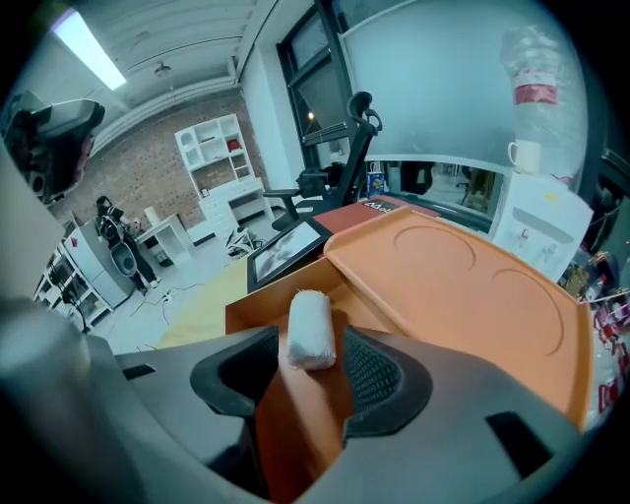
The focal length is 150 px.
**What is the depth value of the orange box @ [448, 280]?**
roughly 0.09 m

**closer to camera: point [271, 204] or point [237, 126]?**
point [237, 126]

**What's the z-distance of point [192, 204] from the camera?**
roughly 2.06 m

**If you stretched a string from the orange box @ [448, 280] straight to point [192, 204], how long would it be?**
roughly 3.03 m

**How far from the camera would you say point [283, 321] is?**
roughly 0.17 m

